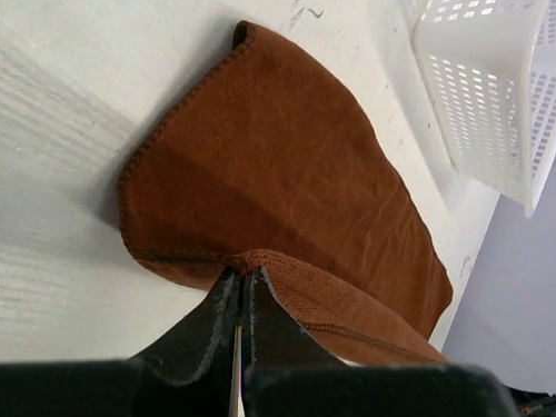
[INFO] foreground pick, the spot at pixel column 515, row 277 vs the spot at pixel column 474, row 97: spot at pixel column 474, row 97
[INFO] the spot at pixel column 41, row 151 depth from viewpoint (centimeters): 16.2
[INFO] depth to the spot at pixel column 319, row 69 (centimeters): 27.3
[INFO] the spot at pixel column 256, row 149 vs the spot at pixel column 217, row 359 depth delta (centimeters): 17.9
[INFO] the spot at pixel column 113, row 59 z-depth (centimeters): 17.4
[INFO] direct distance the spot at pixel column 256, row 149–the spot at pixel column 319, row 69 (centimeters): 7.0
